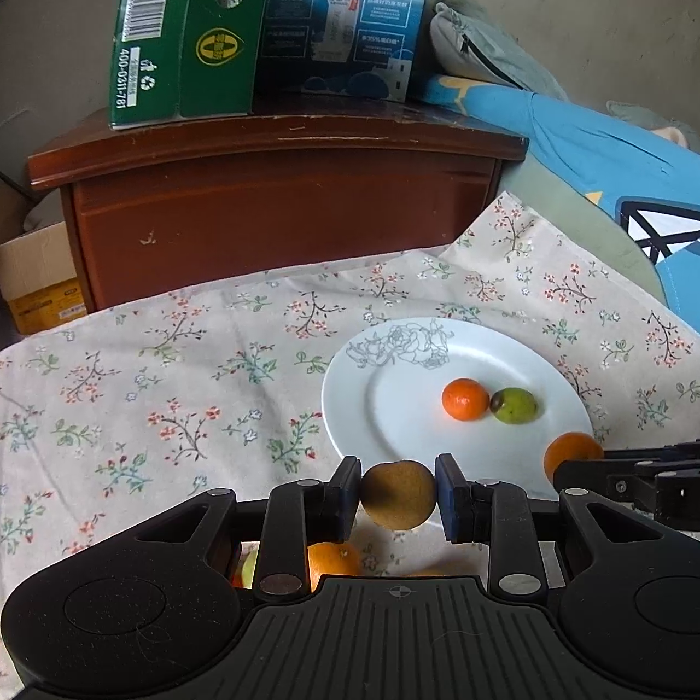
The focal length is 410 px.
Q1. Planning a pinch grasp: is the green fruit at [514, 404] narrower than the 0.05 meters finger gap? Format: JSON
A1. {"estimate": true}

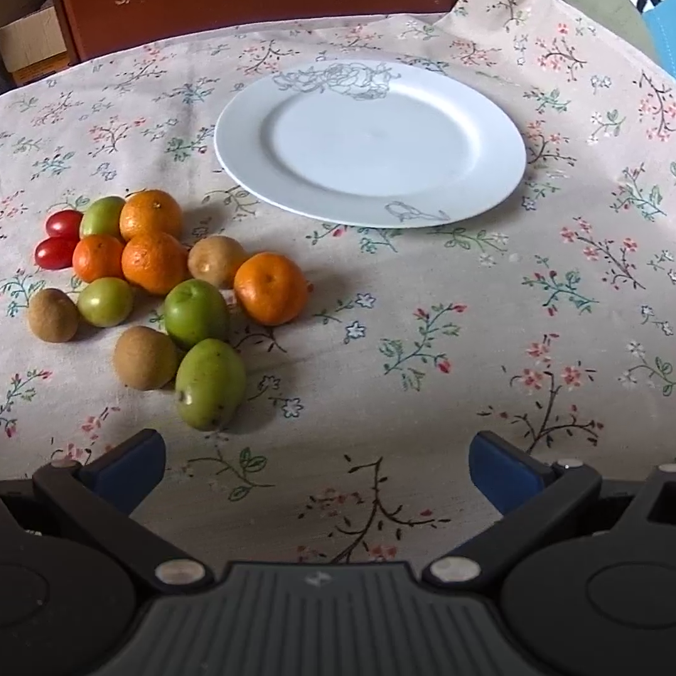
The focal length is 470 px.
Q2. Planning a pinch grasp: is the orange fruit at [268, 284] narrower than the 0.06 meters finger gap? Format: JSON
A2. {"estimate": true}

